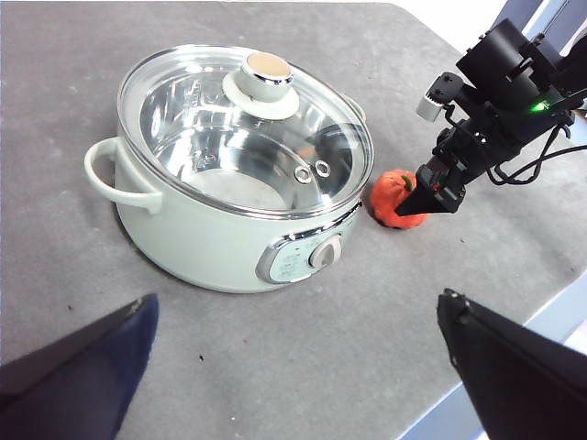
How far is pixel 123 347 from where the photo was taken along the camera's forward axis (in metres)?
0.11

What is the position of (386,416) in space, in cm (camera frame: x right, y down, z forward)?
(8.1, 18.4, 39.3)

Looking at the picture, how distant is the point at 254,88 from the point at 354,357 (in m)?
0.28

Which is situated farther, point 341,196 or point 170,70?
point 170,70

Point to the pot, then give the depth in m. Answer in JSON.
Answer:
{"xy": [206, 233], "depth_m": 0.341}

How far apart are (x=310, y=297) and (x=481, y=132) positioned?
252 mm

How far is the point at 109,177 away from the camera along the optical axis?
48.3cm

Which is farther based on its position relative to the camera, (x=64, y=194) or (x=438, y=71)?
(x=438, y=71)

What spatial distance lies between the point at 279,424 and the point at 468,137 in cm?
34.4

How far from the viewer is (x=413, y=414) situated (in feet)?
1.32

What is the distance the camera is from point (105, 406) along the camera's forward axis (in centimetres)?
10.1

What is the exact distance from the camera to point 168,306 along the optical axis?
0.40 m

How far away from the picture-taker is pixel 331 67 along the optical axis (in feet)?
2.67

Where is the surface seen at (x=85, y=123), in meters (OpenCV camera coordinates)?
(-0.270, -0.123, 0.528)

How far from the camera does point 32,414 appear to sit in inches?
3.05

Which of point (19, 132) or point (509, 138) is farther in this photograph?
point (19, 132)

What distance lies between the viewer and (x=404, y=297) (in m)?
0.49

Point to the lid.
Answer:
(246,127)

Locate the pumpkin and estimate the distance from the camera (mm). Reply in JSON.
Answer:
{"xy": [393, 194], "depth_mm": 527}

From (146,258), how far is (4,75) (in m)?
0.34
